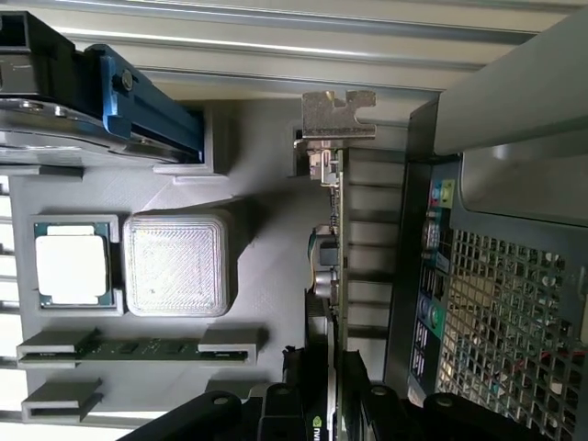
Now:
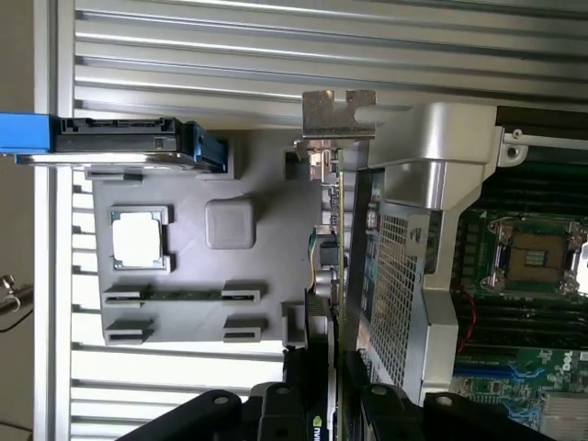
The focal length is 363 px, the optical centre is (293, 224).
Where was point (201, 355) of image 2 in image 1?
hidden
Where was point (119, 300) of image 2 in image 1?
[44, 358]
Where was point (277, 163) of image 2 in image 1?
[283, 148]
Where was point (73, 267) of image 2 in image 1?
out of view
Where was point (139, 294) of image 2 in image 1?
[74, 348]
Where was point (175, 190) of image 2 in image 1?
[133, 191]
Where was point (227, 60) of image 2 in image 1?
out of view
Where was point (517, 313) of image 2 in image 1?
out of view
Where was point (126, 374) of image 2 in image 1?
out of view
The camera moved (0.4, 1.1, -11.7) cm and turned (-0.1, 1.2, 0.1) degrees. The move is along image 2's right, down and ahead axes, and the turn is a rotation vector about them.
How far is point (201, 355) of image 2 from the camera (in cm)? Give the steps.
Same point in image 1: hidden, so can't triangulate
Depth by eye ≈ 37.0 cm
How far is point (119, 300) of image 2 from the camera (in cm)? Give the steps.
Same point in image 1: (44, 358)
Lens distortion: small
Without the rotation = (44, 358) rotated by (0.1, -1.2, -0.1) degrees = (33, 360)
Parallax in x = 33 - 119 = -86 px
Pixels from centre = 33 - 293 = -260 px
Depth = (focal length · move right - pixels from centre · move ahead) / parallax = (363 · 0.4 - (-260) · (-11.7)) / (-86) = (145.2 - 3042) / (-86) = -2896.8 / (-86) = 33.7 cm
